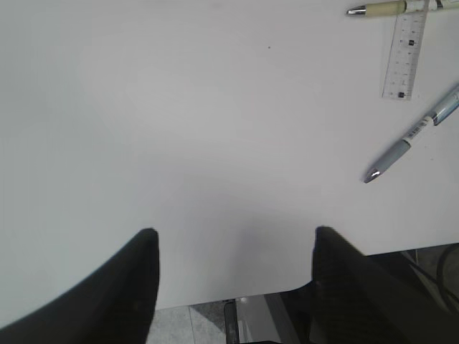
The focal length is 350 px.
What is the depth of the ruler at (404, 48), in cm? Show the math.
Real size ≈ 2.9 cm
Edges: (391, 46), (420, 51)
Apparent size = √((420 - 391)² + (51 - 46)²) = 29 px
Distance = focal length · real size / apparent size = 350 · 2.9 / 29 = 35.0 cm
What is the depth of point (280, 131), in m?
0.349
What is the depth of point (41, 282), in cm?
34.5
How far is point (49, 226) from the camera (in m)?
0.342
